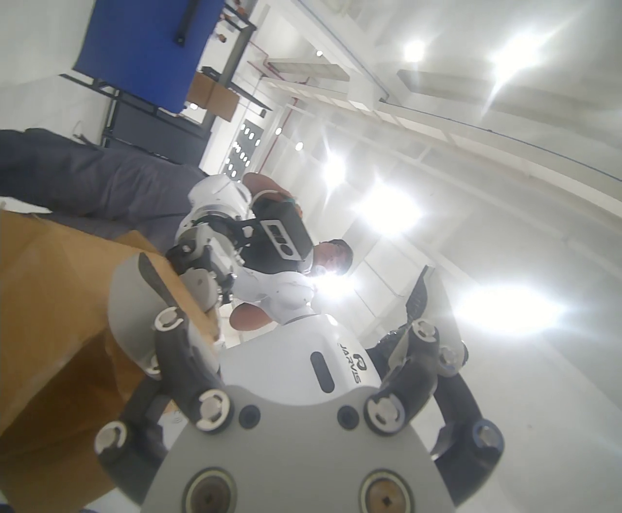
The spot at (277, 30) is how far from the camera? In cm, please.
486.4 centimeters.
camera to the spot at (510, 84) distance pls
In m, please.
3.262 meters.
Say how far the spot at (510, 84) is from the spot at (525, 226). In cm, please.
220.7 centimeters.
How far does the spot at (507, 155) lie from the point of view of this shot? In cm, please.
351.5 centimeters.
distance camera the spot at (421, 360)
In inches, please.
2.9 inches.
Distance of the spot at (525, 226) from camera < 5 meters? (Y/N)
Y.
